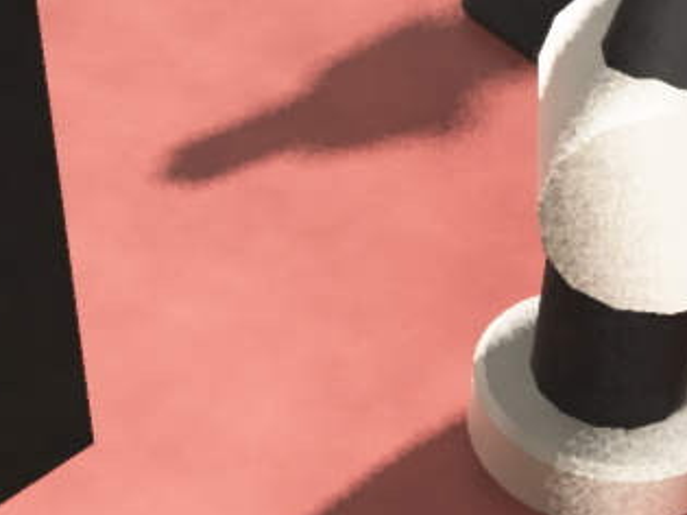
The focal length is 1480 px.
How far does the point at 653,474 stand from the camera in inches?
20.97

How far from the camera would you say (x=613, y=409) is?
53.9 cm

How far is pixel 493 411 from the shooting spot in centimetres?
55.4

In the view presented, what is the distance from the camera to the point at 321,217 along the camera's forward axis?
2.268 ft

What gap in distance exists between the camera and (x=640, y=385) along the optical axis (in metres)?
0.530

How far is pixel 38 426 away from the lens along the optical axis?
422 mm

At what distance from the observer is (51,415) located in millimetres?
424

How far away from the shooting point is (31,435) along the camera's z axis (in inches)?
16.59

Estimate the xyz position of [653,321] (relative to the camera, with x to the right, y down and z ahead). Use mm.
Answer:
(107, 22, 510)

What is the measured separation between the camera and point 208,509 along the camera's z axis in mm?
557
